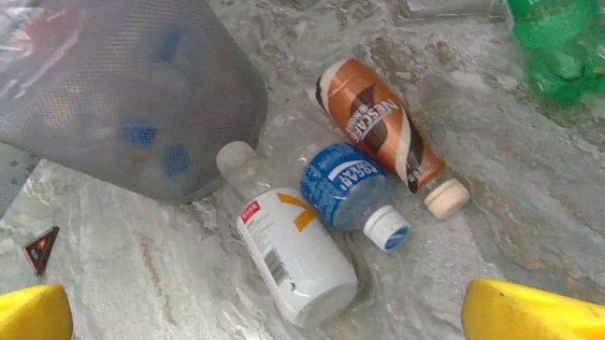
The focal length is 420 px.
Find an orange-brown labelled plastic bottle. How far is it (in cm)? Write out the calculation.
Pixel: (364, 108)
Edge pixels: (326, 69), (462, 206)
Size in the image = √((462 - 326)² + (206 - 69)²) = 193 px
Physical size ≈ 16.4 cm
Distance from the camera = focal length · physical size / size in the image = 420 · 16.4 / 193 = 35.7 cm
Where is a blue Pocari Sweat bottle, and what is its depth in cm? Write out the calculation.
Pixel: (343, 183)
Edge pixels: (312, 159), (404, 238)
Size in the image = √((404 - 312)² + (238 - 159)²) = 121 px
Physical size ≈ 9.6 cm
Distance from the camera = focal length · physical size / size in the image = 420 · 9.6 / 121 = 33.3 cm
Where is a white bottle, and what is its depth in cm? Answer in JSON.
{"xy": [310, 278], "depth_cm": 31.1}
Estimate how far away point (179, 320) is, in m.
0.427
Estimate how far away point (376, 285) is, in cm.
34.8
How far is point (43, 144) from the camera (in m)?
0.338
